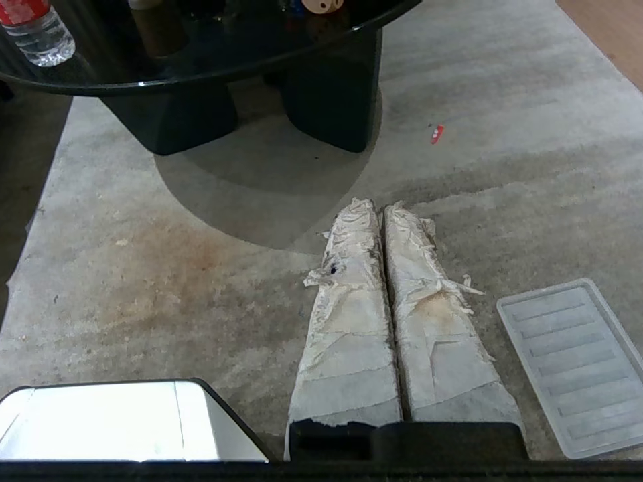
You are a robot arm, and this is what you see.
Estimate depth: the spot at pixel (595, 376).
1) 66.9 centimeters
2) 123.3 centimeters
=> 1)
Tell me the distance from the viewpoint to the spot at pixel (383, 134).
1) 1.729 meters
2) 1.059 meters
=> 2)
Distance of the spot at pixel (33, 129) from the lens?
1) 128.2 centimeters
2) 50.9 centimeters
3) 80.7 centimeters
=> 1)
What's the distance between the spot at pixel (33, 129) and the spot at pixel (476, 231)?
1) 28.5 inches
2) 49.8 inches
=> 2)
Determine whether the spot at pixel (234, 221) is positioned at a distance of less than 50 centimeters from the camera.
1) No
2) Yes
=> 1)
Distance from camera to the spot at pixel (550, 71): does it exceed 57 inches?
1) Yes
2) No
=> 2)
